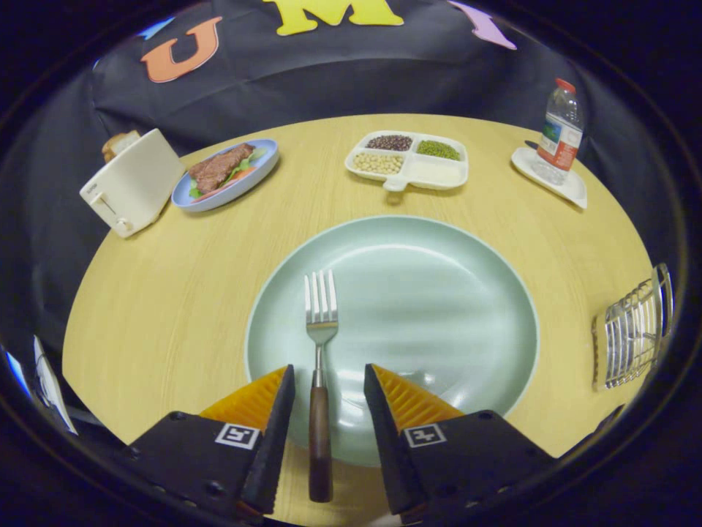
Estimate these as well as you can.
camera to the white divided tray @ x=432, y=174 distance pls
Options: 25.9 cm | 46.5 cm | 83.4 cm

25.9 cm

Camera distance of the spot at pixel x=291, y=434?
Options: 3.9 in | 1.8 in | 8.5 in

3.9 in

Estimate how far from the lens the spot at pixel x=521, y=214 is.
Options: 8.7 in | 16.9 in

8.7 in

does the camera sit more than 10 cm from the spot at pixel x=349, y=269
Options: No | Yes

Yes

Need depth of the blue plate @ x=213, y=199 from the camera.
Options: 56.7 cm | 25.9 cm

25.9 cm

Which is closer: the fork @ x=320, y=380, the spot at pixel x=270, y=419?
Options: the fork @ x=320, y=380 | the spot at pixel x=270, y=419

the spot at pixel x=270, y=419

